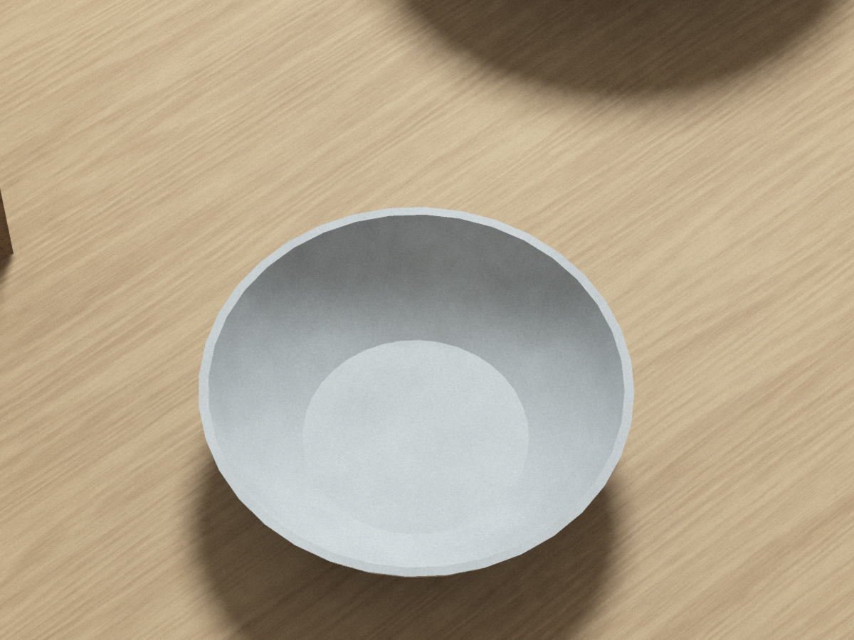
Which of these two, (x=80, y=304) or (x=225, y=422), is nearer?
(x=225, y=422)

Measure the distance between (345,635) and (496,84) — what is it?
0.725 ft

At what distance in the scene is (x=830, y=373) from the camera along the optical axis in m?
0.880

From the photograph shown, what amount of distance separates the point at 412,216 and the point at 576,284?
5.8 cm

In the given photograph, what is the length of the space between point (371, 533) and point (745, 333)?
0.146m

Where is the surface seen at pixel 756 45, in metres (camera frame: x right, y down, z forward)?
(0.117, -0.097, 0.956)

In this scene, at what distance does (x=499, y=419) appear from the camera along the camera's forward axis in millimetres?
864

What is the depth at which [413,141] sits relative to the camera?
931mm

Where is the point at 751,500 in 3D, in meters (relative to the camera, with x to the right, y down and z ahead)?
(0.103, 0.057, 0.853)

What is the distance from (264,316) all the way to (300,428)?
0.124 ft

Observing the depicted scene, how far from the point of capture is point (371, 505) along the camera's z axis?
2.777ft

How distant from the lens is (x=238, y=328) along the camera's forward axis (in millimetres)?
853

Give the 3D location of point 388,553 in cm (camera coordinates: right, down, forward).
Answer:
(-1.2, 7.2, 82.7)

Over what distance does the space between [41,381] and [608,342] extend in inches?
7.28

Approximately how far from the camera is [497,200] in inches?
36.11

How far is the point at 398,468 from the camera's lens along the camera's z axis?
0.854m

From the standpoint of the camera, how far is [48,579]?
2.740 feet

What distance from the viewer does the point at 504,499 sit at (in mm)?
848

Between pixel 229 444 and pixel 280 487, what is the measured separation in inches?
0.85
